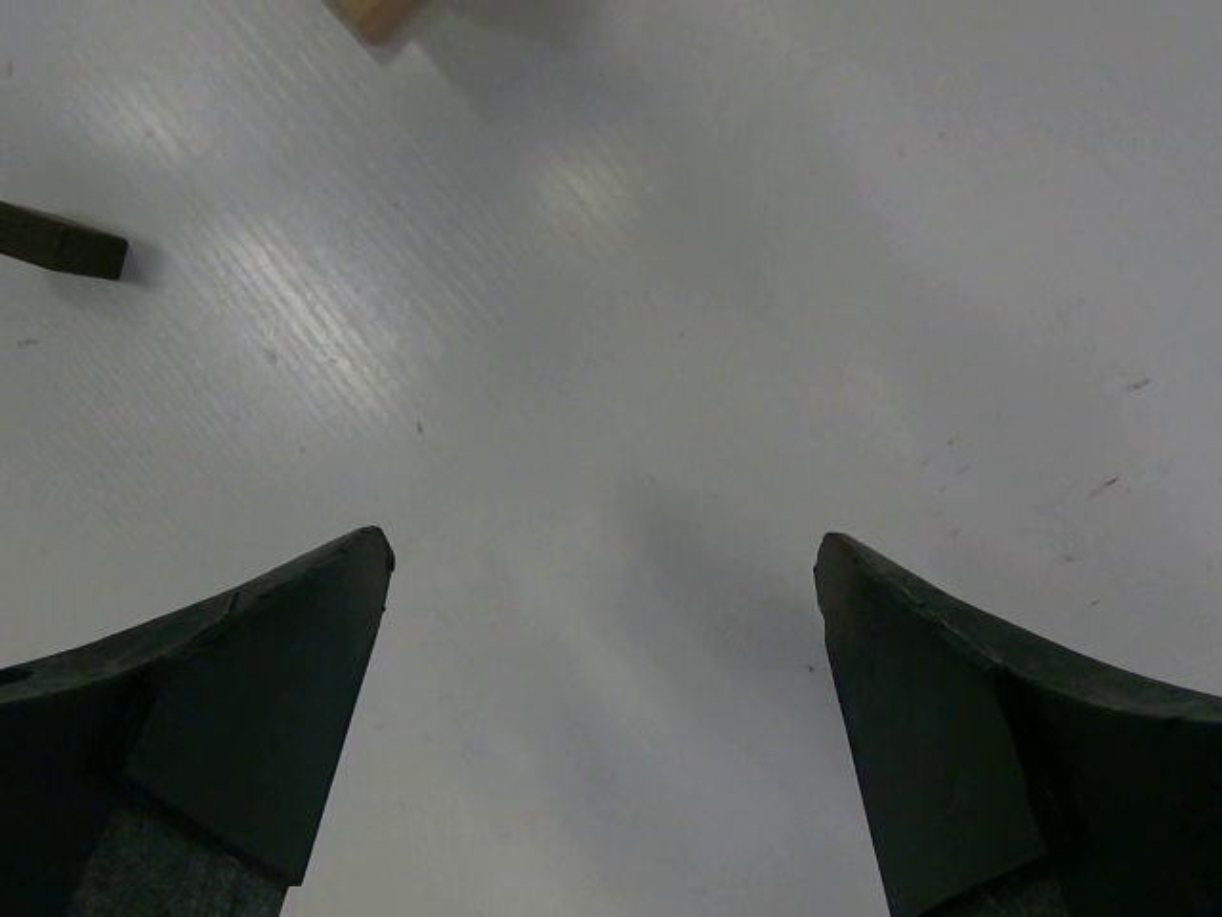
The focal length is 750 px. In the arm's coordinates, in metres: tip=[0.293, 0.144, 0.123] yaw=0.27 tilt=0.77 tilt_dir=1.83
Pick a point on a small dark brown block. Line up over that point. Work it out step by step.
Small dark brown block: pixel (44, 239)
Going straight down, the gripper lands at: (612, 473)
Error right in the picture ≈ -0.170 m
Error up in the picture ≈ 0.076 m
Picture right, in the arm's axes = (cos(yaw), sin(yaw)) = (cos(0.27), sin(0.27)) = (0.964, 0.267)
Picture up, in the arm's axes = (-sin(yaw), cos(yaw)) = (-0.267, 0.964)
Move = error right × picture right + error up × picture up = -0.170 × (0.964, 0.267) + 0.076 × (-0.267, 0.964) = (-0.184, 0.028) m
Target = tip + move = (0.293, 0.144) + (-0.184, 0.028) = (0.109, 0.172) m
Length of the move = √((-0.184)² + 0.028²) = 0.186 m
Lined up before the move (within 0.02 m)? 0.186 ≥ 0.02, so no
